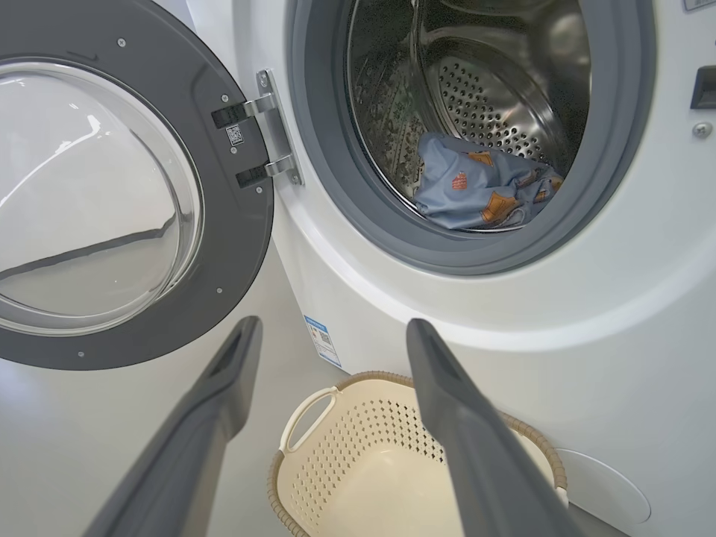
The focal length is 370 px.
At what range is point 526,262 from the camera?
31.4cm

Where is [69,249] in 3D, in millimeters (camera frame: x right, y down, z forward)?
(-312, -21, 362)

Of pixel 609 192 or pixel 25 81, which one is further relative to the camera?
pixel 25 81

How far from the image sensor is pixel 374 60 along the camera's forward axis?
1.563ft

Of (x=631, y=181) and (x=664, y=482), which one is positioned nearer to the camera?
(x=631, y=181)

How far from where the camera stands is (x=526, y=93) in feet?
1.807

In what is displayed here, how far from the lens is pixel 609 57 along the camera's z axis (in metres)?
0.206

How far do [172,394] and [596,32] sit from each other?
80.1cm

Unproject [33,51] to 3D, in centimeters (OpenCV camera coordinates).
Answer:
(-29.8, -20.1, 29.3)

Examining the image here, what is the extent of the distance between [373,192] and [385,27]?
0.761ft

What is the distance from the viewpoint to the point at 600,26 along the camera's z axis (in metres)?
0.200

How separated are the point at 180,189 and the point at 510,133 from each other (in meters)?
0.479

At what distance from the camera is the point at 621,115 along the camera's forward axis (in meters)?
0.217

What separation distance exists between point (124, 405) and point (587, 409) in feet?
2.573

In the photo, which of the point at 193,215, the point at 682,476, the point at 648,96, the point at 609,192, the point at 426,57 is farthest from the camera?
the point at 426,57

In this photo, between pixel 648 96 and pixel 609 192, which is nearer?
pixel 648 96

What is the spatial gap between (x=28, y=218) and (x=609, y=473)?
2.004 ft

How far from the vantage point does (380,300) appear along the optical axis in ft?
1.525

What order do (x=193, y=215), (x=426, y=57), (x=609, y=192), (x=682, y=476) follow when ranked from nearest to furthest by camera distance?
1. (x=609, y=192)
2. (x=682, y=476)
3. (x=193, y=215)
4. (x=426, y=57)

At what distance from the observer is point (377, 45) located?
1.584 ft

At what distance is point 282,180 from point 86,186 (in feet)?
0.731

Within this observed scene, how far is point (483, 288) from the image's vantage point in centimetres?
36.0

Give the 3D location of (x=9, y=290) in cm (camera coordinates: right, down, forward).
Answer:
(-36.8, 2.4, 34.2)
